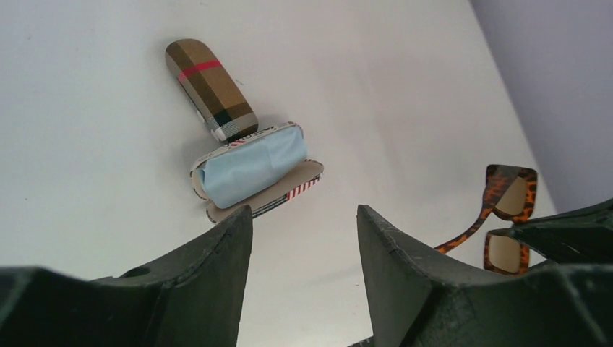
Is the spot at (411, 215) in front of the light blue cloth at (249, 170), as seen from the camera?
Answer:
no
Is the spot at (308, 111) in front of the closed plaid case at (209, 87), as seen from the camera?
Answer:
no
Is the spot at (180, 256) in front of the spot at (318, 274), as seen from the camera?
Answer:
yes
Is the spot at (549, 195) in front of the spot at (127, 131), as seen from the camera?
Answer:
no
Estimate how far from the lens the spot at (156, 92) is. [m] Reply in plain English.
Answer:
That's 0.40m.
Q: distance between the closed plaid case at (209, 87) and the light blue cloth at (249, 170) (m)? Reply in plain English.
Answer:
Looks like 0.12m.
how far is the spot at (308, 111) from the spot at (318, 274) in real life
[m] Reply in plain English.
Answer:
Roughly 0.24m in a straight line.
